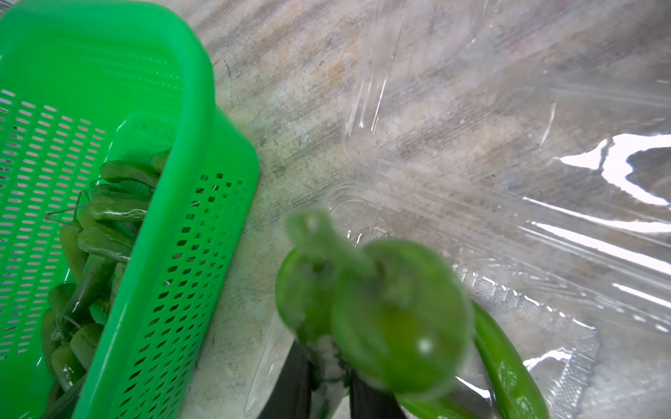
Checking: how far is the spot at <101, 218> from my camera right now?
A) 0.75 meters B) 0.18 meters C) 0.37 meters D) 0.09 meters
B) 0.18 meters
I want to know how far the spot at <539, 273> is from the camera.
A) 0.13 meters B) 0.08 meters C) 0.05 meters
A) 0.13 meters
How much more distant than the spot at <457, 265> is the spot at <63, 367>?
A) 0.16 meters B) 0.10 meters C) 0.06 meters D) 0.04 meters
D) 0.04 meters
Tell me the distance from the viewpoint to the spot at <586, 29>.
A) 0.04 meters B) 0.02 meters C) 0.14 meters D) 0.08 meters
C) 0.14 meters
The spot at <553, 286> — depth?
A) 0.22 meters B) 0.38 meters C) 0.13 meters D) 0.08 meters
C) 0.13 meters
